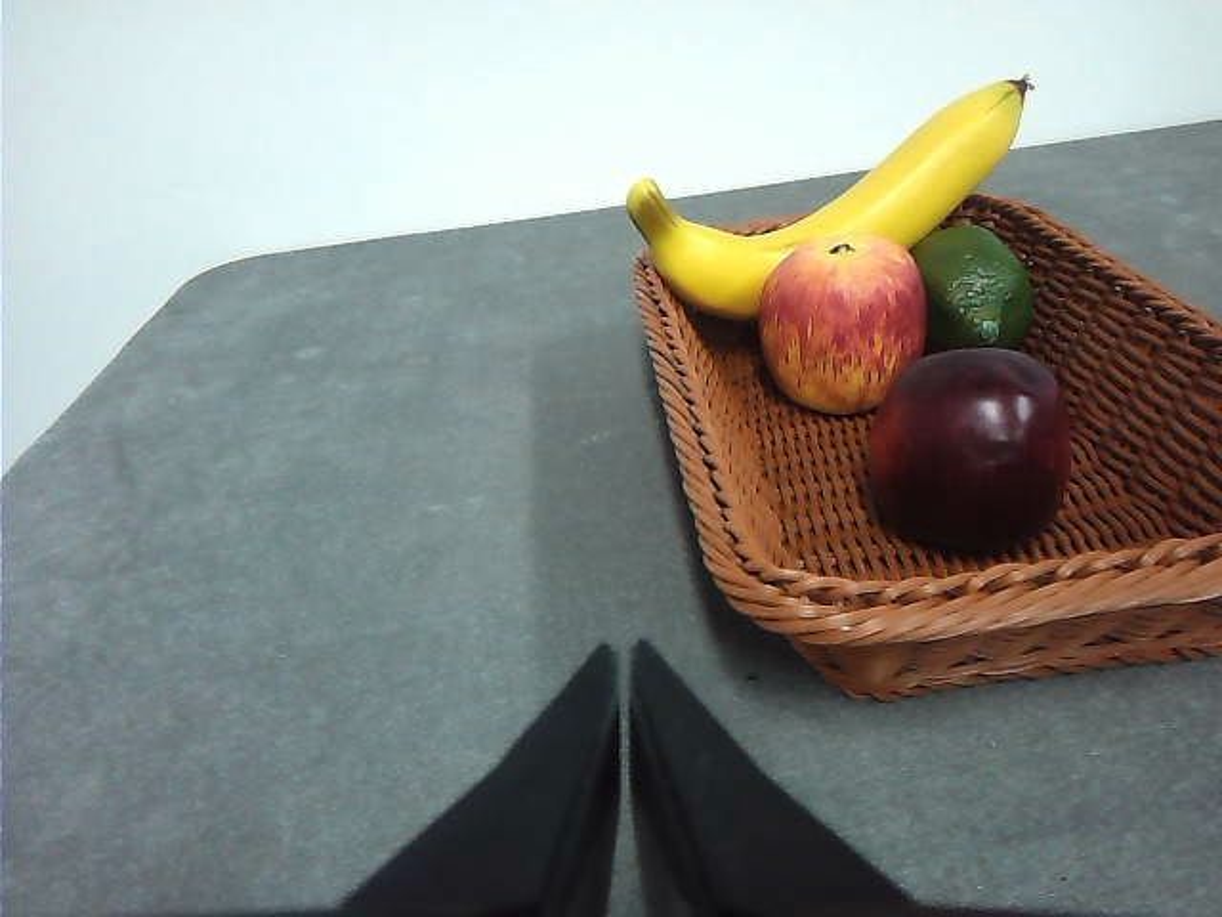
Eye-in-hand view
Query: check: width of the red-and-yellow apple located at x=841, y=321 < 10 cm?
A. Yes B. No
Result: A
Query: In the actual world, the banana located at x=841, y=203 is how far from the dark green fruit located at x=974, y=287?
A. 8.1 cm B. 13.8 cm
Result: A
